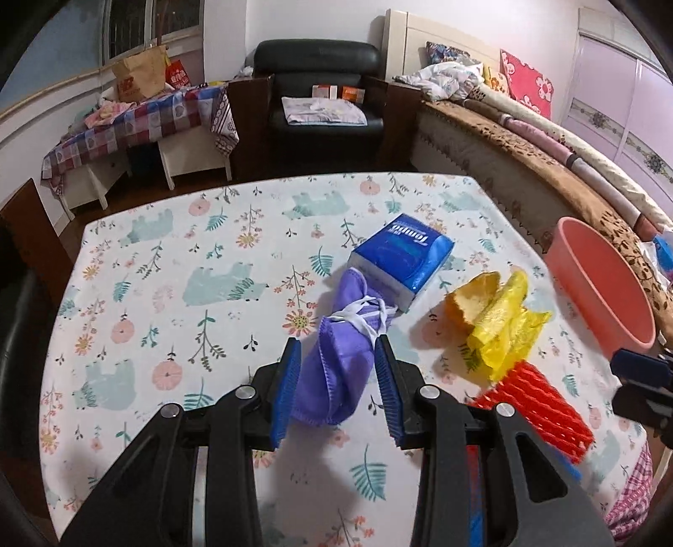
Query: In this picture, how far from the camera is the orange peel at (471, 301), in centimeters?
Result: 15.2 cm.
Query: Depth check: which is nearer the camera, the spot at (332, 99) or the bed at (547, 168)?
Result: The bed at (547, 168).
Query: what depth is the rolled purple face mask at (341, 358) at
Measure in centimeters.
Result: 12.0 cm.
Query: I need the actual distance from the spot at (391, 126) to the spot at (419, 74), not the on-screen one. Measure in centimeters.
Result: 45.0 cm.
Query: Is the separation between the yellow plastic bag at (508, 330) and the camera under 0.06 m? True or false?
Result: False.
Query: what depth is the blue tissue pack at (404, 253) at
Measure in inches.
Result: 6.9 in.
